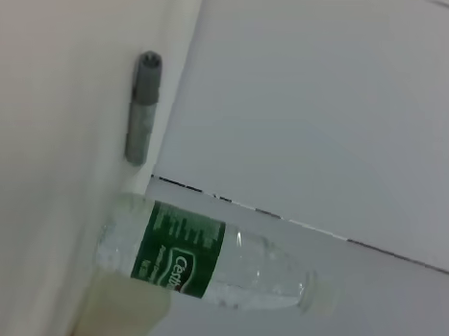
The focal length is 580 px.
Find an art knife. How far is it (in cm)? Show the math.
Location: (141, 104)
Edge pixels: (130, 107), (155, 110)
Size in pixels = sqrt((155 - 130)^2 + (110 - 107)^2) = 25 px
Real size: about 1.4 cm
Distance = focal length * real size / size in pixels = 580 * 1.4 / 25 = 32.5 cm
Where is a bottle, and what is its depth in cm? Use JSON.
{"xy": [212, 263], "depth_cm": 40.0}
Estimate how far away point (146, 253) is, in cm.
39.2
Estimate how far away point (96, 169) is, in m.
0.28
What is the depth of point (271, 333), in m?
0.79
